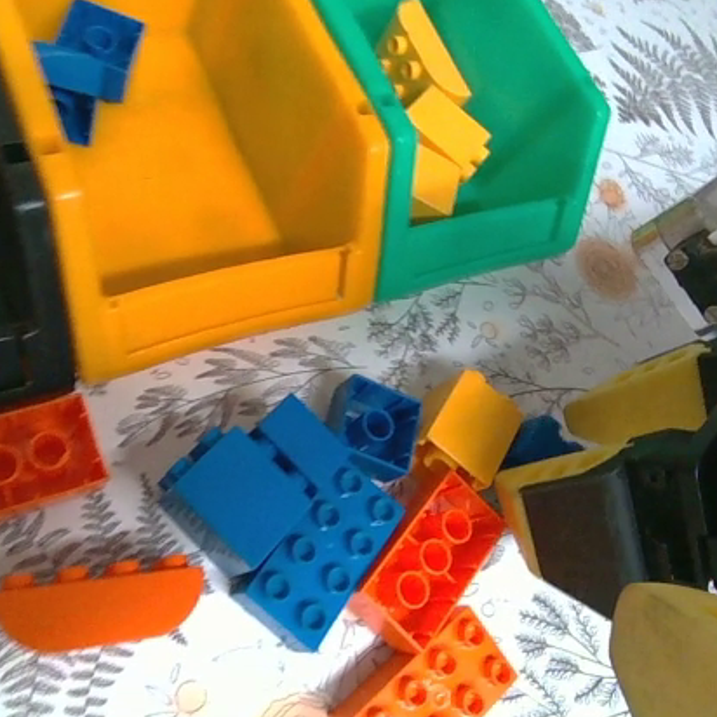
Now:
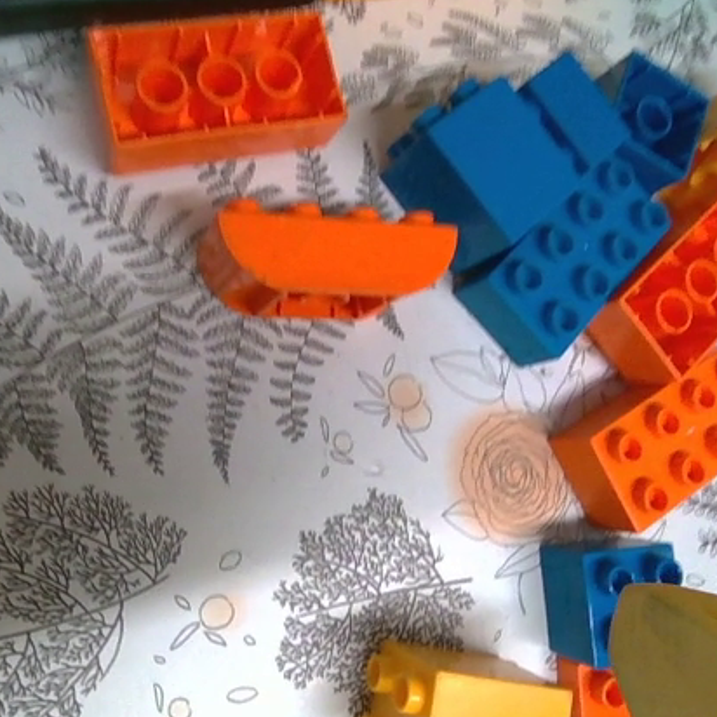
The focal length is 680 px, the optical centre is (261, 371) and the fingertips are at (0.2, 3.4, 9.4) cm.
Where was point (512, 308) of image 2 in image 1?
[270, 613]
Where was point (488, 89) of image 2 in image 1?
[224, 438]
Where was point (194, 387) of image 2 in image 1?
out of view
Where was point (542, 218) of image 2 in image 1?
[286, 533]
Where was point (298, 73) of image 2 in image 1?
[66, 447]
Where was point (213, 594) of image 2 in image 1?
out of view
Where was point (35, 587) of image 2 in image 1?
out of view
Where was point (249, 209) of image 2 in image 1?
[23, 583]
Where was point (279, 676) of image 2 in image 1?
out of view
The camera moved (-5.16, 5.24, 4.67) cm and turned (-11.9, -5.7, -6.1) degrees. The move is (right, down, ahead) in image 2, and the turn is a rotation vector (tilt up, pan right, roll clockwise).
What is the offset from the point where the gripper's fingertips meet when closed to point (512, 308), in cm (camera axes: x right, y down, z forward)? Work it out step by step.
Same point in image 1: (270, 613)
Lens distortion: small
Corrected for the turn = (270, 613) rotated by (11.9, 5.7, 6.1) degrees = (319, 467)
Disparity in x = 319 − 512 = -193 px
Pixels from centre = 319 − 261 = 58 px
Depth = (focal length × move right − pixels from centre × move ahead) / disparity = (680 × (-5.16) − 58 × 4.67) / (-193) = (-3508.8 − 270.86) / (-193) = -3779.66 / (-193) = 19.6 cm
Right of the camera = (x − centre x) × depth / focal length = (512 − 261) × 19.6 / 680 = 7.2 cm
Down from the camera = (y − centre y) × depth / focal length = (308 − 371) × 19.6 / 680 = -1.8 cm
From the fingertips = (right, down, depth) − fingertips = (7.2, -1.8, 19.6) − (0.2, 3.4, 9.4) = (7.0, -5.2, 10.2) cm
Would the fingertips close on that exact spot? no
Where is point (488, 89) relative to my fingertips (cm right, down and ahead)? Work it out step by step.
Same point in image 1: (224, 438)
Lens distortion: small
Corrected for the turn = (224, 438) rotated by (11.9, 5.7, 6.1) degrees = (292, 296)
Disparity in y = 296 − 89 = 207 px
Pixels from centre = 296 − 371 = -75 px
Depth = (focal length × move down − pixels from centre × move ahead) / disparity = (680 × 5.24 − (-75) × 4.67) / 207 = (3563.2 − (-350.25)) / 207 = 3913.45 / 207 = 18.9 cm
Right of the camera = (x − centre x) × depth / focal length = (488 − 261) × 18.9 / 680 = 6.3 cm
Down from the camera = (y − centre y) × depth / focal length = (89 − 371) × 18.9 / 680 = -7.8 cm
From the fingertips = (right, down, depth) − fingertips = (6.3, -7.8, 18.9) − (0.2, 3.4, 9.4) = (6.1, -11.2, 9.5) cm
Would the fingertips close on that exact spot? no
